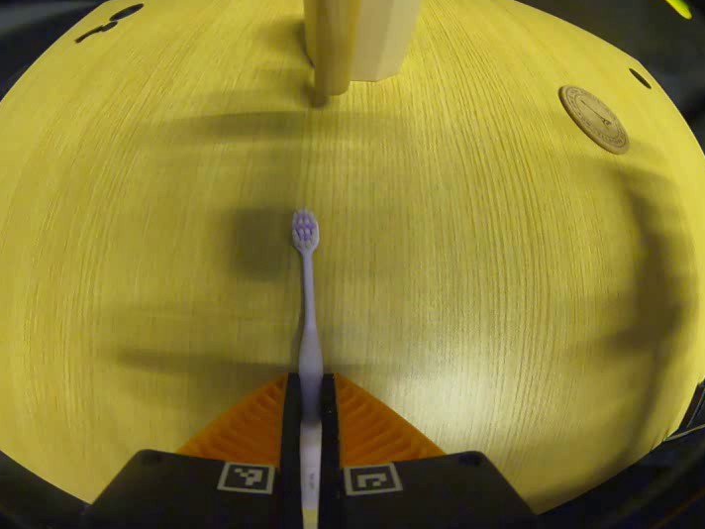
farther from camera: the spot at pixel x=284, y=31 than the spot at pixel x=343, y=264? (Y/N) Y
What's the z-distance of the spot at pixel x=411, y=396 from the camera? Roughly is fine. 6 inches
The spot at pixel x=535, y=186 to the spot at pixel x=362, y=29, how far? Roughly is fine. 6 inches
